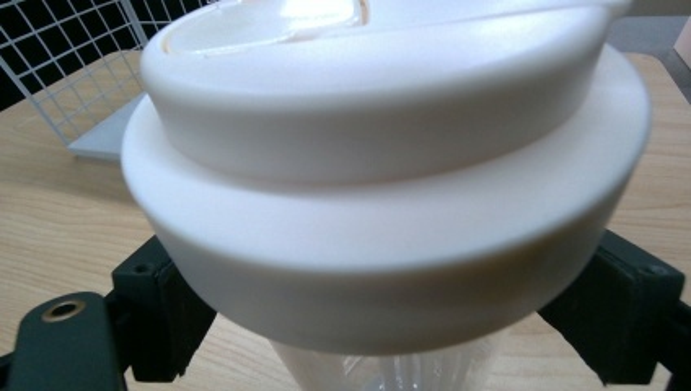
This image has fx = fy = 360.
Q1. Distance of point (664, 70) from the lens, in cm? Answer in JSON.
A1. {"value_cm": 35.5}

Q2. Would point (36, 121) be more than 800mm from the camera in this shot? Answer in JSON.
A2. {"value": false}

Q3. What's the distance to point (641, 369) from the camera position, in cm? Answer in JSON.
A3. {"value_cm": 6.8}

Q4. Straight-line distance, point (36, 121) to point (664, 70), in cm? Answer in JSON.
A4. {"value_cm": 74.0}

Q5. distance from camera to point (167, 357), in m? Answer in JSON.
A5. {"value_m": 0.072}

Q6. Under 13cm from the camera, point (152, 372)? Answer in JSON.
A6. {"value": true}

